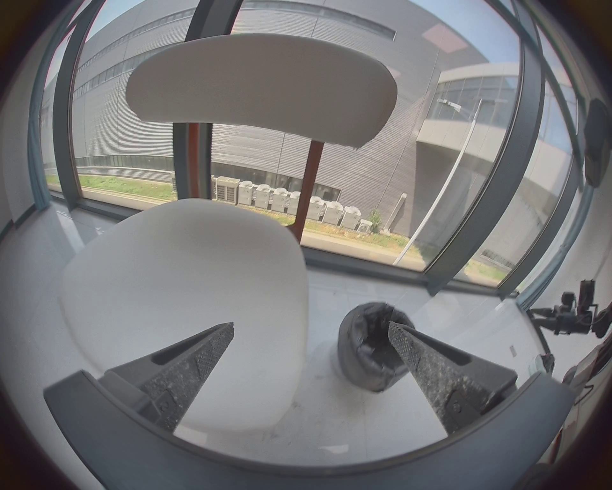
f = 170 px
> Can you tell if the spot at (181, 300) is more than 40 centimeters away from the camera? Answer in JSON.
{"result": false}
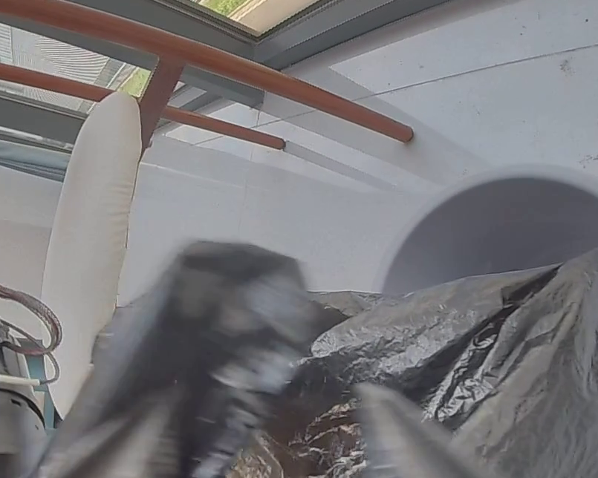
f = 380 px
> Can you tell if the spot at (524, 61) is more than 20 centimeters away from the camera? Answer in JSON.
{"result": true}
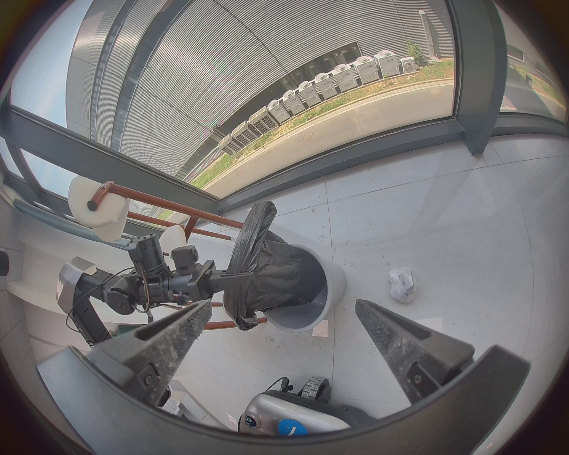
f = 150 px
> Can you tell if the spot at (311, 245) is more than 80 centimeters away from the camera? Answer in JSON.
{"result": false}
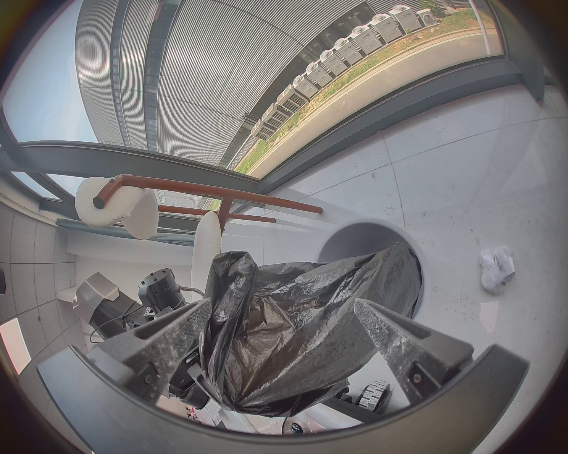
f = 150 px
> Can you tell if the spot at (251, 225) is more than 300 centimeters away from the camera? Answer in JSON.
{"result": false}
